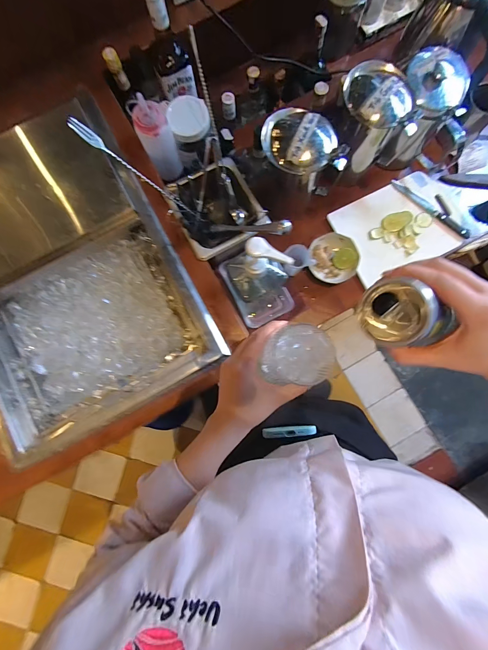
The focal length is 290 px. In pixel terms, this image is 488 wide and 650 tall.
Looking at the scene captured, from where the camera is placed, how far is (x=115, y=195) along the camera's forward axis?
0.591 meters

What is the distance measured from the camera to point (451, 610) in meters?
0.145

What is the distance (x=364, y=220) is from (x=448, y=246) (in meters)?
0.213

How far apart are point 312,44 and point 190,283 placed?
706 mm

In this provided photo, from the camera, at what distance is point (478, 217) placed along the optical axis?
2.429ft

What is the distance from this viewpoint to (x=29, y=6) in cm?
68.8

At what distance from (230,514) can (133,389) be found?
424mm

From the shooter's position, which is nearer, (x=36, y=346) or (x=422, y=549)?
(x=422, y=549)

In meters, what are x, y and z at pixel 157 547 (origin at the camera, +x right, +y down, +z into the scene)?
(-0.059, 0.152, 0.199)

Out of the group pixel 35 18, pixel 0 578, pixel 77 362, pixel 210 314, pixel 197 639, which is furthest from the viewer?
pixel 0 578

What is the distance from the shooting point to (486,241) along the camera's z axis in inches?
33.54

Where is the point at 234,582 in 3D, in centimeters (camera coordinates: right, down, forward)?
(-0.6, 15.7, 17.7)

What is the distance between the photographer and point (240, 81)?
77.4cm

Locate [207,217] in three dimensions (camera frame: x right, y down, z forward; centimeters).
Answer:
(-8.2, -24.1, 65.5)

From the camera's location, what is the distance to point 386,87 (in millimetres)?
536

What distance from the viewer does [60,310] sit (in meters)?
0.644

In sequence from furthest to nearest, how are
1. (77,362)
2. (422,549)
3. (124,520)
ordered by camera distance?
(77,362), (124,520), (422,549)

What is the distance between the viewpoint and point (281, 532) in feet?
0.638

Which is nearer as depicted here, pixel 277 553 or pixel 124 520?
pixel 277 553

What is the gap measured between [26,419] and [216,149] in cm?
65.5

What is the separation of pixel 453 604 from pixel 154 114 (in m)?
0.710

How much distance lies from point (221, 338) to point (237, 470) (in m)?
0.317

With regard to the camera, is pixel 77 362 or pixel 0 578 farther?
pixel 0 578
